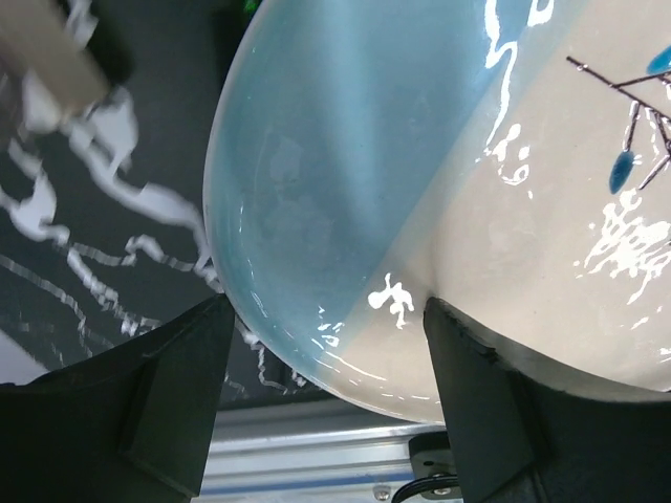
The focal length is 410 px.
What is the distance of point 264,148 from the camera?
11.6 cm

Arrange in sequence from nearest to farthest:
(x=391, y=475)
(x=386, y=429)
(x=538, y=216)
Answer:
(x=538, y=216), (x=386, y=429), (x=391, y=475)

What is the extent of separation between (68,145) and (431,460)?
23.3 centimetres

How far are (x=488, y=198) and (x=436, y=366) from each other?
58mm

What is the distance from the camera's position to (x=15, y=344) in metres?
0.187

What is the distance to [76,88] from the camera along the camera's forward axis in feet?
0.340

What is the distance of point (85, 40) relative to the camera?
0.346 feet

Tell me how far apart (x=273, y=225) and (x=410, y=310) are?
2.38 inches

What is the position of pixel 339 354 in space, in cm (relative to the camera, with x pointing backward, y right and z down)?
(-16.6, 0.1, 4.0)

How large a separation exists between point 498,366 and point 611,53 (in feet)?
0.267

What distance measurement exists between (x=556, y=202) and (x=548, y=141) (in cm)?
2.1

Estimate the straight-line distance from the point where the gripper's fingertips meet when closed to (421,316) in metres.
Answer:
0.035

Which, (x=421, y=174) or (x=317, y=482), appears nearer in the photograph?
(x=421, y=174)

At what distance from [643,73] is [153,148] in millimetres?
136

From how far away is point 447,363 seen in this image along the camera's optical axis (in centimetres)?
12.8

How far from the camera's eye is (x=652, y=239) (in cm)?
13.0

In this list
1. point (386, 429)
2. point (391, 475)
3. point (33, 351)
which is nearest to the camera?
point (33, 351)

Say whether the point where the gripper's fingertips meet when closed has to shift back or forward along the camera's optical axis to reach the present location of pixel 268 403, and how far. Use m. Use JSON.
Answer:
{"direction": "forward", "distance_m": 0.067}

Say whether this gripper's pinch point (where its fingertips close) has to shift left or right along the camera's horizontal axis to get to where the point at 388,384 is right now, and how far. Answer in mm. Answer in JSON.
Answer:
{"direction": "right", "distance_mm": 24}

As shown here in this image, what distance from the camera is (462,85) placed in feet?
0.349

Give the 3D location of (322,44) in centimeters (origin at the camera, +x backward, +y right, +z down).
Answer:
(-10.1, -0.4, -5.2)

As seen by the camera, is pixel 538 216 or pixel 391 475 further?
pixel 391 475

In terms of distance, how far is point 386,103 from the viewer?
0.358ft

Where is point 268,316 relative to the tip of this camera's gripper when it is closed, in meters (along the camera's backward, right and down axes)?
(-0.003, -0.023, 0.004)

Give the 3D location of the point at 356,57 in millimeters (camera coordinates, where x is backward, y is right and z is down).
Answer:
(-102, 5, -50)

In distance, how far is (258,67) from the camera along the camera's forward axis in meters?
0.104

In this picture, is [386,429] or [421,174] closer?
[421,174]
